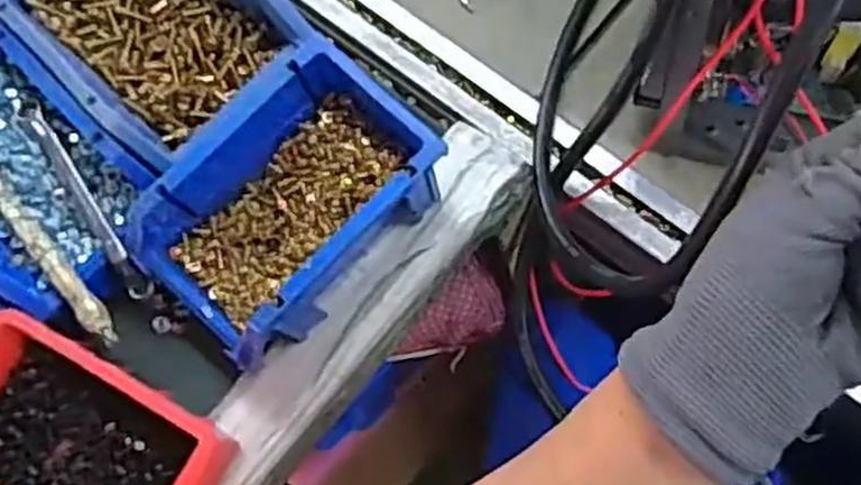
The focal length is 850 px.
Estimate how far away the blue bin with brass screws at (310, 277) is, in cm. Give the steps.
Edges: (389, 91), (181, 306)
Actual size ≈ 16.9 cm
Size in pixels = √((389 − 181)² + (306 − 91)²) = 299 px
Depth = focal length × actual size / size in pixels = 850 × 16.9 / 299 = 48.0 cm
